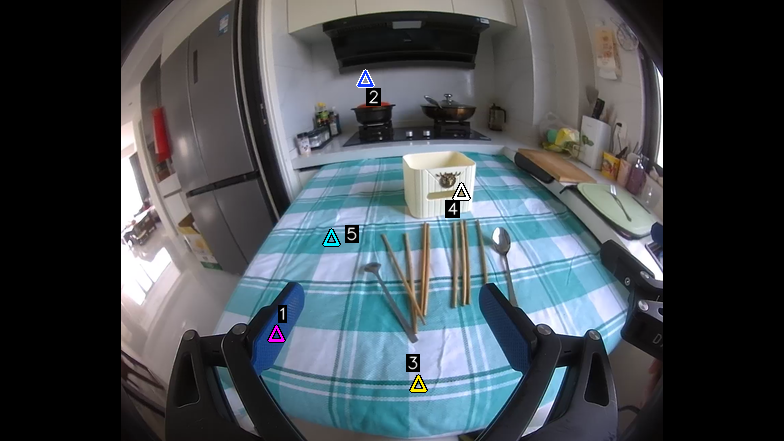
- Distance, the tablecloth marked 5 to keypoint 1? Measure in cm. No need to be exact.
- The straight-line distance between the tablecloth marked 5 and keypoint 1 is 40 cm.
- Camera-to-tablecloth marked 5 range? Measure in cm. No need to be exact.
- The photo places the tablecloth marked 5 at a depth of 46 cm.
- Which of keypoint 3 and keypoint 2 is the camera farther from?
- Of keypoint 3 and keypoint 2, the camera is farther from keypoint 2.
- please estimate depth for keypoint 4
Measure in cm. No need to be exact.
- Keypoint 4 sits 46 cm from the camera.
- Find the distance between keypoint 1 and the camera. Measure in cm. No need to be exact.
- By my estimate, keypoint 1 is 7 cm from the camera.
